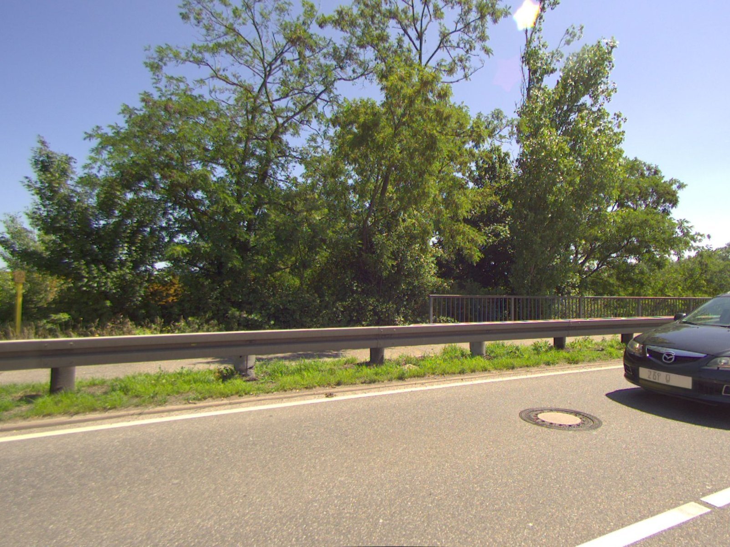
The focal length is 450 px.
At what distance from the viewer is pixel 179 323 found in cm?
898

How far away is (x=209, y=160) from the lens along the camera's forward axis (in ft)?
34.9

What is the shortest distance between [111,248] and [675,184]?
66.2 feet

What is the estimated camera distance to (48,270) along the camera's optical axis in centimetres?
896

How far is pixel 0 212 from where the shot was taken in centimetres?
1915

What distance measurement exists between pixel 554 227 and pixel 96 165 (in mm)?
11627

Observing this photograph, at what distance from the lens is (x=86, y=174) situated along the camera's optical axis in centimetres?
994

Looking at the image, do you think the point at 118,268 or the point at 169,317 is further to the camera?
the point at 169,317

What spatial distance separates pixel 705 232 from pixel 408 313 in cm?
1292

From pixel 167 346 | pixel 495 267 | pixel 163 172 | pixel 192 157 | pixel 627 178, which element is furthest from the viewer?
pixel 627 178

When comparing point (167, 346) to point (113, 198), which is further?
point (113, 198)

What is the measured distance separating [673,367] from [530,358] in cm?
234

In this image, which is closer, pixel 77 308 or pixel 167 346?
pixel 167 346

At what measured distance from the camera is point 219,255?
385 inches

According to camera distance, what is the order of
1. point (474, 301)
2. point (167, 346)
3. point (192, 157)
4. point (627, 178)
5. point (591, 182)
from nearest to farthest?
1. point (167, 346)
2. point (192, 157)
3. point (474, 301)
4. point (591, 182)
5. point (627, 178)

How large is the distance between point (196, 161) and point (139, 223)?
2.70 meters

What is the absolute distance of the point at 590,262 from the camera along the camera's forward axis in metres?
21.6

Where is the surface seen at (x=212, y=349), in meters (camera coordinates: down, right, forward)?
(0.91, -1.87, 5.70)

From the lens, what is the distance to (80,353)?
17.0 ft

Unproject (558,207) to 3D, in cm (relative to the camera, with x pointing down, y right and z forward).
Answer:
(-174, 529, 1194)

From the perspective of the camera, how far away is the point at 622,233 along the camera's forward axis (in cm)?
1816

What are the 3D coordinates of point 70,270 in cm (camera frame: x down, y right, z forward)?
(-4, -546, 877)

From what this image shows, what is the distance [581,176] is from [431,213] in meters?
5.38
